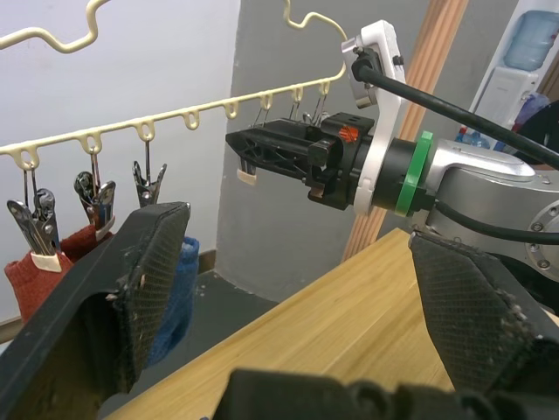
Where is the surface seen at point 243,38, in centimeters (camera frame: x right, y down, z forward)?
(-9.5, -46.8, 92.7)

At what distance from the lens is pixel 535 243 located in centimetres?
17.4

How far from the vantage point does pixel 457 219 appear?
0.196 meters

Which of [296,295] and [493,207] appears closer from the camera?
[493,207]

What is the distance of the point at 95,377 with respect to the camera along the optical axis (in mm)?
63

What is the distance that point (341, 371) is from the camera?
1.249ft

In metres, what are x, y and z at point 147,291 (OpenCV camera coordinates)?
(-0.026, 0.016, 0.069)

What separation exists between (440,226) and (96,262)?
0.196 meters

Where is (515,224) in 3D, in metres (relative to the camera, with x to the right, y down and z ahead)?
(0.130, 0.008, 0.185)

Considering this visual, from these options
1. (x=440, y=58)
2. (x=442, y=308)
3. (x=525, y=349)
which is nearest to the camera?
(x=525, y=349)

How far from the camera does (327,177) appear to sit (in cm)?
21.4

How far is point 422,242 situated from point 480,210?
117mm

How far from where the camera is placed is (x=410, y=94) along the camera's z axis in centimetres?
18.5

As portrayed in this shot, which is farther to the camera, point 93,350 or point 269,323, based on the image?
point 269,323

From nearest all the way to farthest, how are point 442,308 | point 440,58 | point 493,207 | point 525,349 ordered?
point 525,349 < point 442,308 < point 493,207 < point 440,58

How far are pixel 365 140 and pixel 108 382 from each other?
0.626 ft

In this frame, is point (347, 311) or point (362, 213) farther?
point (347, 311)

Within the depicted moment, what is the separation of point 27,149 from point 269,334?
0.325 metres

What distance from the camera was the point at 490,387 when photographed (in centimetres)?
6.7

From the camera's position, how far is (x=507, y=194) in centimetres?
18.2

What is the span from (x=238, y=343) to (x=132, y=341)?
0.373 metres

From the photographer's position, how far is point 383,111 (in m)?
0.207

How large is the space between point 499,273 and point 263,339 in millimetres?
378
